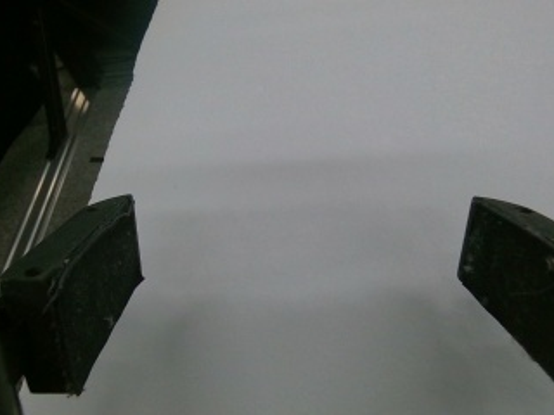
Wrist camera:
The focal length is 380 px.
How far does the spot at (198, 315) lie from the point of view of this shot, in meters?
0.131 meters.
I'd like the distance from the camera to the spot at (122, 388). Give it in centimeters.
Close to 12.0 centimeters.
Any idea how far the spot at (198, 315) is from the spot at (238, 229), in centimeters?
Somewhere around 3.7 centimeters.
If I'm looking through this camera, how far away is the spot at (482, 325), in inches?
Looks like 4.4 inches.
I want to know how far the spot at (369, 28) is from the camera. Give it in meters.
Its depth is about 0.212 meters.
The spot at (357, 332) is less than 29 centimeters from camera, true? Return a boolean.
True
